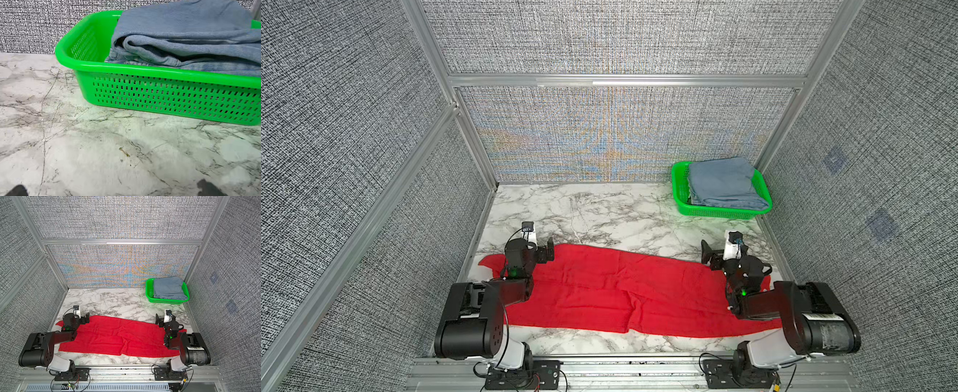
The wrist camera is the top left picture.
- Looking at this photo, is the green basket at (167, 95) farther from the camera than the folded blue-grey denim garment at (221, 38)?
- yes
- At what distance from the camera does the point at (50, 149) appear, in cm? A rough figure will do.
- Its depth is about 24 centimeters.
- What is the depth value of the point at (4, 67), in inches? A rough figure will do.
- Roughly 16 inches.
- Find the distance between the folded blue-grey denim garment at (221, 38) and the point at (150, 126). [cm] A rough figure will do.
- Just about 15 centimeters.
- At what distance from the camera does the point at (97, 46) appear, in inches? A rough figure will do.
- Roughly 17 inches.
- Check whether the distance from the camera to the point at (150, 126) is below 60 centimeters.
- yes
